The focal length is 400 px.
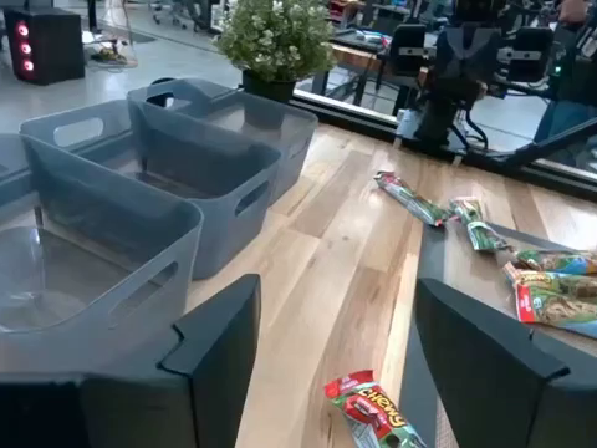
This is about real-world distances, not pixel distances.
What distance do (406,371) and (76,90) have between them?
3026 millimetres

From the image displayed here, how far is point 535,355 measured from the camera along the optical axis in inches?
2.57

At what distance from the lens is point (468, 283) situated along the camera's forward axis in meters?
0.393

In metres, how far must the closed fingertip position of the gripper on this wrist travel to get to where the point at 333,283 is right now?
0.253

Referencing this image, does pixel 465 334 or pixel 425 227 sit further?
pixel 425 227

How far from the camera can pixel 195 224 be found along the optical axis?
27.8cm

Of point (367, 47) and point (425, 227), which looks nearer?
point (425, 227)

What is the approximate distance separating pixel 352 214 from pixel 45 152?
1.012 ft

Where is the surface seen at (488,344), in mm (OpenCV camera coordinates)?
(35, 22, 74)

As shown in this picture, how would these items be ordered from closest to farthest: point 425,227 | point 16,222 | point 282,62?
1. point 16,222
2. point 425,227
3. point 282,62

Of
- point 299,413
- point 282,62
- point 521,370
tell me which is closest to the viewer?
point 521,370

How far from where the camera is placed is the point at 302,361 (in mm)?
281

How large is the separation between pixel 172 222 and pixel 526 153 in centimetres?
61.2

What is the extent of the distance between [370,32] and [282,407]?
1384 mm

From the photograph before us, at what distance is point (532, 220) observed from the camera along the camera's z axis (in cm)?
54.2

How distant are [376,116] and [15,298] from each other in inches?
24.58

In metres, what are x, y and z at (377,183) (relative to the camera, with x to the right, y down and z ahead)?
(0.110, -0.056, 0.558)

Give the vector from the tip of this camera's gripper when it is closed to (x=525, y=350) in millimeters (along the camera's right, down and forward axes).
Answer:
(25, 1, -42)

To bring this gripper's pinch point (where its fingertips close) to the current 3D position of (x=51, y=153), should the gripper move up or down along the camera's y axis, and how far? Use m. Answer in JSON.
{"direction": "up", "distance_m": 0.076}

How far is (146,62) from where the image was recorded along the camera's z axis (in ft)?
10.336

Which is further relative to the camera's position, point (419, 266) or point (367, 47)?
point (367, 47)

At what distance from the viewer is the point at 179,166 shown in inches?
18.19

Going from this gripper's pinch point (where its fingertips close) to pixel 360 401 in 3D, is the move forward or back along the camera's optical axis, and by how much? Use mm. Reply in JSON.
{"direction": "forward", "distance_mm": 126}

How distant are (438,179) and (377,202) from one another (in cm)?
15.9

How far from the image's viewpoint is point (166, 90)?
500 mm

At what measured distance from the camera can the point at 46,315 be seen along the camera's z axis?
28.2 centimetres

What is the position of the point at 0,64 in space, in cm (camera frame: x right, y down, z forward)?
(-211.3, -113.6, 290.6)
